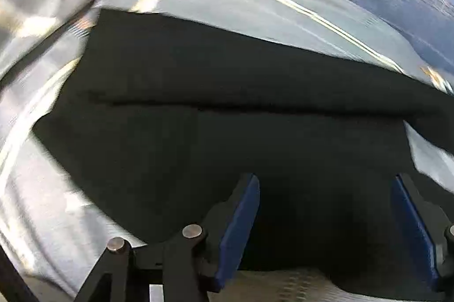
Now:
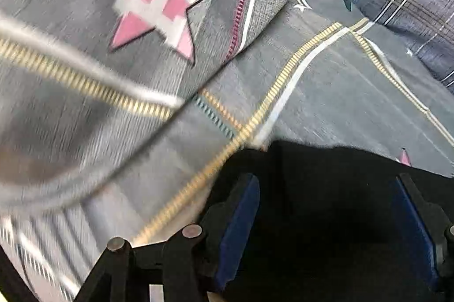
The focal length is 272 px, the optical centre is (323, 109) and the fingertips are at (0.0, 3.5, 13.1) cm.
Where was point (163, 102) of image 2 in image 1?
[44, 23]
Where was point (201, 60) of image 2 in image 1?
out of view
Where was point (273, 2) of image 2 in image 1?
out of view
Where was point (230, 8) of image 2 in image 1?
out of view
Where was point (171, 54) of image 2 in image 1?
out of view
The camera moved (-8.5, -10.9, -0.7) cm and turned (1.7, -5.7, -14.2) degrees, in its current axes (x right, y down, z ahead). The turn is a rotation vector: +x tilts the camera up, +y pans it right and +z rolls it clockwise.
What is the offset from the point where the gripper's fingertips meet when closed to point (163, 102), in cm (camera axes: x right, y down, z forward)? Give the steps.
Match in image 1: (44, 23)
Lens distortion: too large to triangulate
Depth: about 14.6 cm
Right of the camera: about -9.9 cm
Down from the camera: about -0.4 cm
From the fingertips = (right, down, depth) - fingertips = (-9.9, -0.4, 14.6) - (0.0, 3.5, 13.1) = (-9.9, -3.9, 1.5) cm
Between the fingers? no
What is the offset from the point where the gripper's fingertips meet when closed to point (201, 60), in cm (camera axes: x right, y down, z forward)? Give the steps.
Match in image 1: out of view, so can't triangulate
Depth: about 17.1 cm
Right of the camera: about -8.3 cm
Down from the camera: about -3.3 cm
From the fingertips = (right, down, depth) - fingertips = (-8.3, -3.3, 17.1) - (0.0, 3.5, 13.1) = (-8.3, -6.8, 4.0) cm
Between the fingers? no
